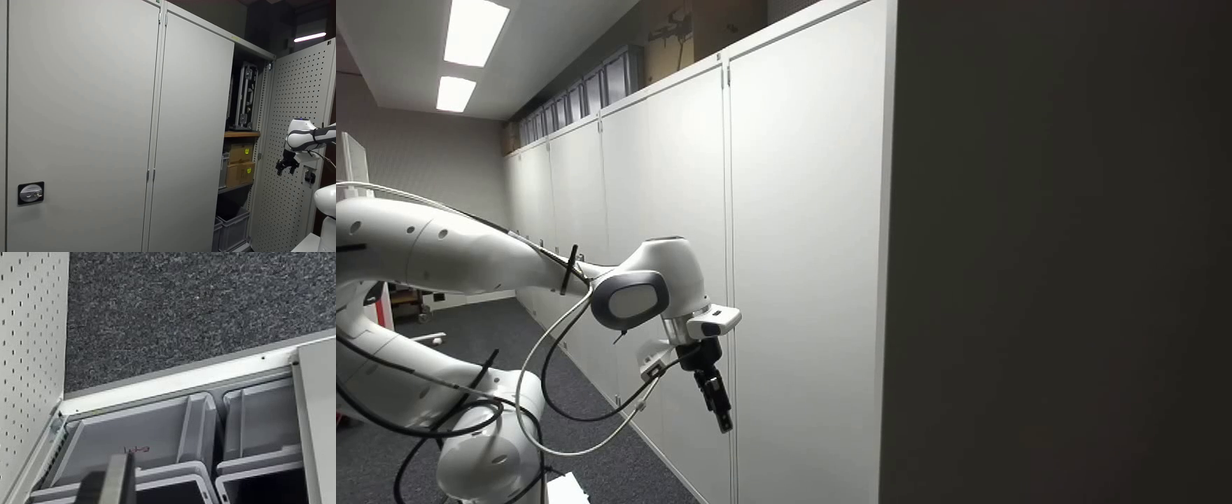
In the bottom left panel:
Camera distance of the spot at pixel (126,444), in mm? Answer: 1227mm.
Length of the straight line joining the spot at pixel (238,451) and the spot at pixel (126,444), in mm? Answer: 278mm.
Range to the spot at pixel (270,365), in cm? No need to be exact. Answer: 128cm.
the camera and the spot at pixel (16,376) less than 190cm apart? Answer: Yep.
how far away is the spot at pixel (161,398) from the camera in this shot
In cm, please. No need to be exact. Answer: 135cm.
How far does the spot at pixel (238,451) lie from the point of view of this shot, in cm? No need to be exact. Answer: 108cm.
